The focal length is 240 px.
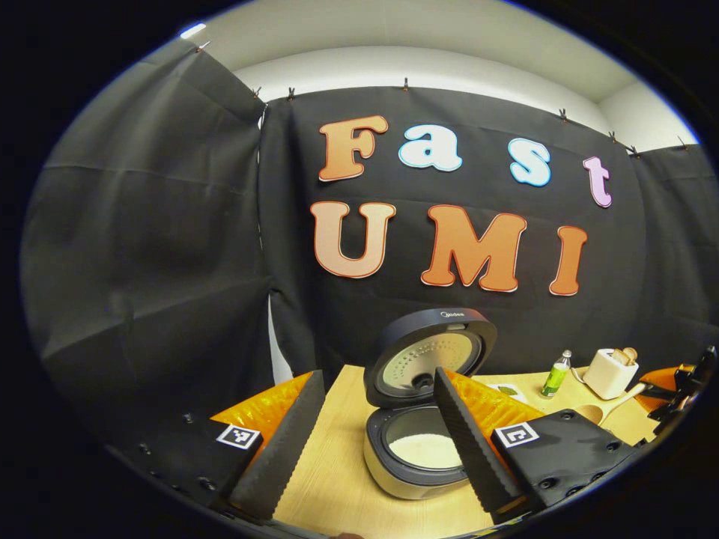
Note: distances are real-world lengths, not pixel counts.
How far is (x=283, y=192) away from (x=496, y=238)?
85.9cm

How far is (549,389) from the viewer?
0.508 meters

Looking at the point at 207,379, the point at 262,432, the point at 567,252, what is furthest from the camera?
the point at 567,252

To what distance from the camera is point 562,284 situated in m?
0.690

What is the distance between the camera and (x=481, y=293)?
0.777 m

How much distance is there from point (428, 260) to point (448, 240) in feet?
0.348

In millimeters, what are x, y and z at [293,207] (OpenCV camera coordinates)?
(-281, -294, 951)

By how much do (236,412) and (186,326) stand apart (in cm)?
64.5

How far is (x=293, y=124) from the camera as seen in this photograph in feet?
2.846

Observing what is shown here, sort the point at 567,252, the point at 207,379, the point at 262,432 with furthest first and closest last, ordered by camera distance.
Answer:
the point at 567,252 → the point at 207,379 → the point at 262,432

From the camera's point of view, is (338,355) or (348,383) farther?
(338,355)

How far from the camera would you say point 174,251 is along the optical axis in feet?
1.733

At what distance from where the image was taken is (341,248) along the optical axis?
0.897 meters

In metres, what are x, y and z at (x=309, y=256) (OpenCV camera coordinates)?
(-0.208, -0.062, 0.980)

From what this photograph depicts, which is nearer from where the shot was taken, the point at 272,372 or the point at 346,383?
the point at 346,383

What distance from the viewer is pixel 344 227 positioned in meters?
0.880

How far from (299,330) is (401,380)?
759 mm

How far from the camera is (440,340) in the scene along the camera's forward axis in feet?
1.123

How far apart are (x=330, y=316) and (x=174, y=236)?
0.691 meters

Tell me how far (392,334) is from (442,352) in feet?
0.385

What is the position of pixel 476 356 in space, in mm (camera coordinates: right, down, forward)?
(215, 184, 378)

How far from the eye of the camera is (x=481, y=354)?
37.1cm

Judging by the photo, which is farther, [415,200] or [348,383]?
[415,200]
